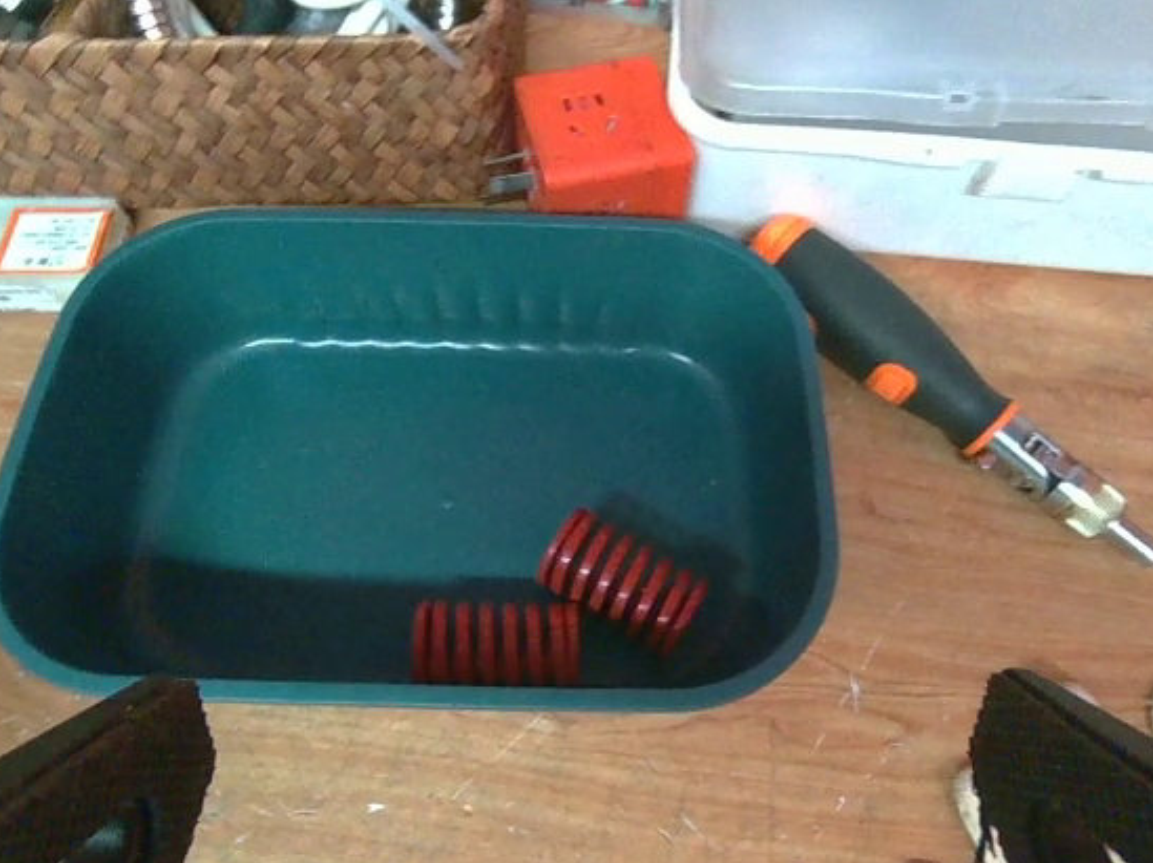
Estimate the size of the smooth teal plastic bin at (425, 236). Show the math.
True size ≈ 24.5 cm
Edges: (8, 445), (831, 472)
Size in pixels = √((831 - 8)² + (472 - 445)²) = 823 px
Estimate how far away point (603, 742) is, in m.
0.269
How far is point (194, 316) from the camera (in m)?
0.304
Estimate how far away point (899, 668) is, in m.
0.282
